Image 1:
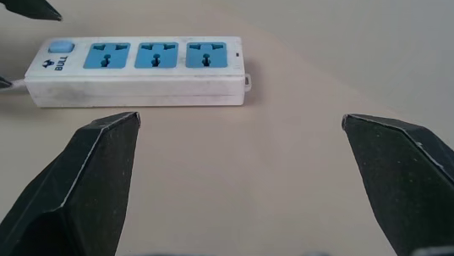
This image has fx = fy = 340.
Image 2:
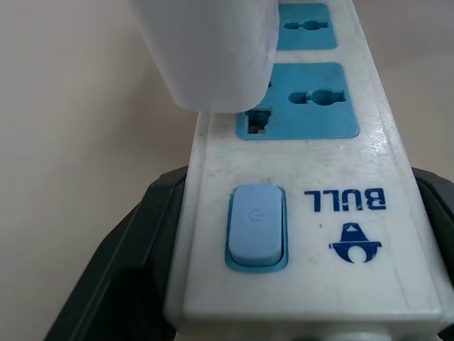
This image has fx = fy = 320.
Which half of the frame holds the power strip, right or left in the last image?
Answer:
Right
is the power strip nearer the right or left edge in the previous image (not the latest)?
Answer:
Left
